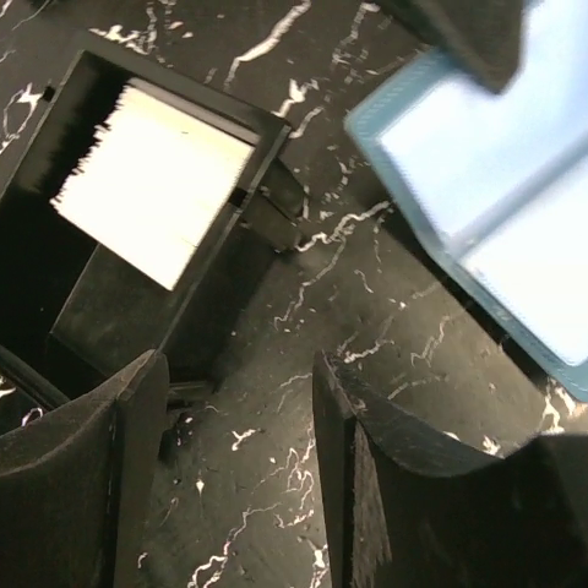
Fingertips: closer than 5 in to the black open-topped box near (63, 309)? Reply YES or NO. NO
